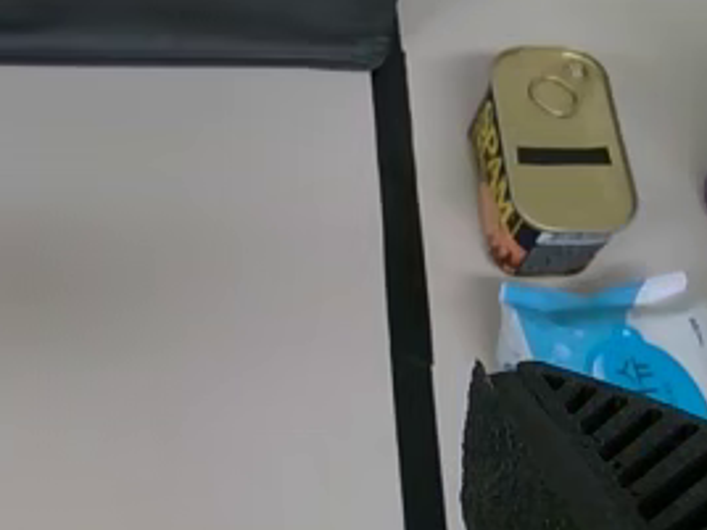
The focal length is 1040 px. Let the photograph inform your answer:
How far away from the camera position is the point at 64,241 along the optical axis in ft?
1.58

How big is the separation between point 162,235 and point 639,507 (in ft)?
1.38

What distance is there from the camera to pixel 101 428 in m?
0.44

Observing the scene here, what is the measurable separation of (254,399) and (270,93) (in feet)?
0.55

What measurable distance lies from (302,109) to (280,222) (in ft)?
0.23

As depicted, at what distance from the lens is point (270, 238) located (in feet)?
1.65

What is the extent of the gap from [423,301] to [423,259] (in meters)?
0.02

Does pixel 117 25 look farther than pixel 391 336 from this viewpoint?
Yes

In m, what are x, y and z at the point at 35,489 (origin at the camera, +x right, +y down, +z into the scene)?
(-0.135, 0.096, 0.425)

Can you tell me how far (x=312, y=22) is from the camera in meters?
0.53

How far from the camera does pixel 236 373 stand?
466 mm

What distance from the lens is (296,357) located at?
0.47 m

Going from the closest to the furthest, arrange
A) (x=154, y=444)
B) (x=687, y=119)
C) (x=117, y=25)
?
1. (x=154, y=444)
2. (x=117, y=25)
3. (x=687, y=119)

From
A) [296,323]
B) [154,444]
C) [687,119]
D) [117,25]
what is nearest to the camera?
[154,444]

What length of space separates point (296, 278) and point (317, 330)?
29 mm

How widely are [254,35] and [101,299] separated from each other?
0.531 ft

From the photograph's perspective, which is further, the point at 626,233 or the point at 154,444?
the point at 626,233

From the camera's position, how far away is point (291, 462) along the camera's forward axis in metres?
0.45

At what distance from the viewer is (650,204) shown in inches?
21.45

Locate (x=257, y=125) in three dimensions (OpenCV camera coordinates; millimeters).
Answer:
(-50, -71, 531)

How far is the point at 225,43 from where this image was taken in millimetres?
534

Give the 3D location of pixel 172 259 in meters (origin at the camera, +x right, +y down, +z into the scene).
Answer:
(-0.086, -0.003, 0.487)

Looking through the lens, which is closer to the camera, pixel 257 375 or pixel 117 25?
pixel 257 375
